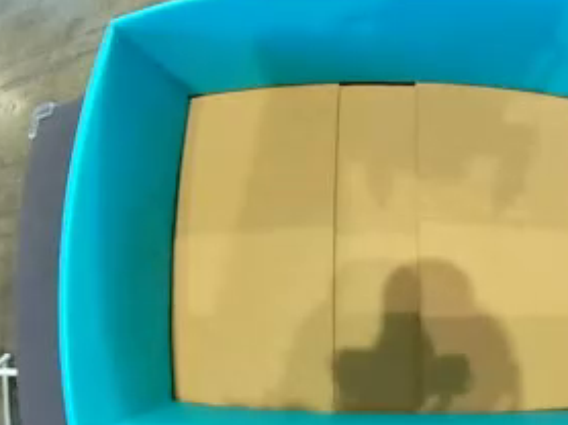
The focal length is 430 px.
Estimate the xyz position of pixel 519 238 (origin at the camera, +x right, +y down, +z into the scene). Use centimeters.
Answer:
(18.5, 1.5, 30.7)

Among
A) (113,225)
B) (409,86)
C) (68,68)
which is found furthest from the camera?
(68,68)

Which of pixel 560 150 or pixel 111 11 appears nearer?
pixel 560 150

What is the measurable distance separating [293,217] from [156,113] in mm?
151

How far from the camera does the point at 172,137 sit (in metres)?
0.388

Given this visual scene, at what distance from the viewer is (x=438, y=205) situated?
1.081ft

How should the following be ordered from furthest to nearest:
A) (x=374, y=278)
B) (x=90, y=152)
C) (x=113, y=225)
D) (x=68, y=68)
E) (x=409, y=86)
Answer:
1. (x=68, y=68)
2. (x=409, y=86)
3. (x=374, y=278)
4. (x=113, y=225)
5. (x=90, y=152)

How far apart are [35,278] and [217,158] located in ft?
0.825

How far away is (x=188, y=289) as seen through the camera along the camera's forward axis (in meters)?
0.369

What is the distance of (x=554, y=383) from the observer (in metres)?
0.271

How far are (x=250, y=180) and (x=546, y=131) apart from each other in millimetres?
258

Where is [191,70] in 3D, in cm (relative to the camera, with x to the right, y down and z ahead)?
(-8.8, -12.8, 36.9)

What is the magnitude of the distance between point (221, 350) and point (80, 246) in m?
0.153

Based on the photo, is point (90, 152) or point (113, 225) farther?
point (113, 225)

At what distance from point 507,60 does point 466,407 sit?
283 mm

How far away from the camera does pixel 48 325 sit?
0.413 m

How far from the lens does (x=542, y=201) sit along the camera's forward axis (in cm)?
30.8

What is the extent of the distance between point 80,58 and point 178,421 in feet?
5.214

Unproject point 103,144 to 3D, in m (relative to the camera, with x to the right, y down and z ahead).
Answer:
(-0.131, -0.054, 0.290)

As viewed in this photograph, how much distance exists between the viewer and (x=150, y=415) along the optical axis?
0.987 feet

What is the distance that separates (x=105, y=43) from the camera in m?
0.289

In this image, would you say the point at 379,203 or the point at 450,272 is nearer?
the point at 450,272

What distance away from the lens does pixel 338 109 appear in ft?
1.217
